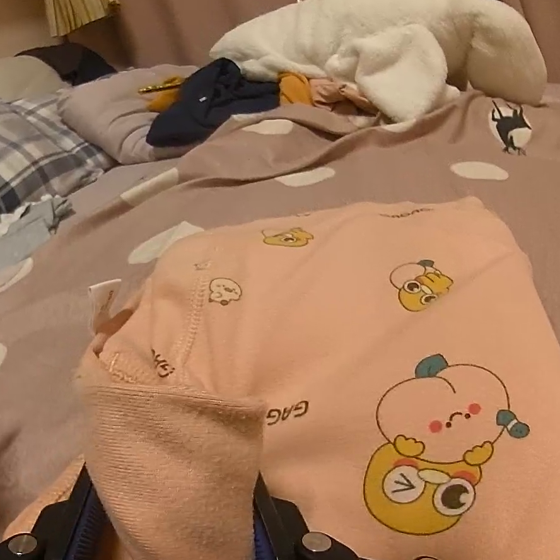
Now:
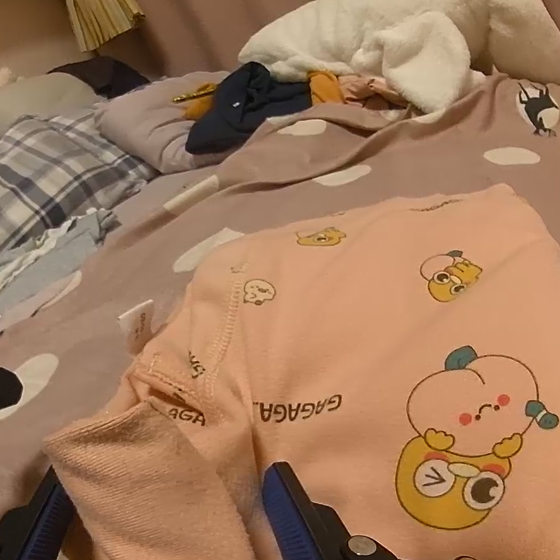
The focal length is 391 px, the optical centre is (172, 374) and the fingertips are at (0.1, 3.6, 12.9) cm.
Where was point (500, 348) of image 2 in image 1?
[470, 357]
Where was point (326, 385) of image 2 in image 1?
[293, 391]
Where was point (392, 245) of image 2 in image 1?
[365, 252]
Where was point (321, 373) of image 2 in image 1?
[287, 378]
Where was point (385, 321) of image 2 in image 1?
[356, 330]
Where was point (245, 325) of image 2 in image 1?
[209, 325]
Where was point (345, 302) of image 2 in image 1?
[315, 308]
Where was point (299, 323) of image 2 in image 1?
[266, 326]
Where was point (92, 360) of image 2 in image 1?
[43, 352]
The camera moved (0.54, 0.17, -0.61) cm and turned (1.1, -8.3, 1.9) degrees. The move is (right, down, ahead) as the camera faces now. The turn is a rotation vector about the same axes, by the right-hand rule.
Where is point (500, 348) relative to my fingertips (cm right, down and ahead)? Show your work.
Match in image 1: (470, 357)
Lens distortion: too large to triangulate
Depth ≈ 8.5 cm
Right of the camera ≈ 9.6 cm
Down from the camera ≈ -0.8 cm
Offset = (right, down, depth) - fingertips = (9.6, -0.8, 8.5) - (0.1, 3.6, 12.9) = (9.5, -4.4, -4.4) cm
Between the fingers? no
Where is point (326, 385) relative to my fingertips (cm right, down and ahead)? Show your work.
Match in image 1: (293, 391)
Lens distortion: too large to triangulate
Depth ≈ 11.0 cm
Right of the camera ≈ 4.6 cm
Down from the camera ≈ 0.3 cm
Offset = (right, down, depth) - fingertips = (4.6, 0.3, 11.0) - (0.1, 3.6, 12.9) = (4.5, -3.3, -1.9) cm
Between the fingers? no
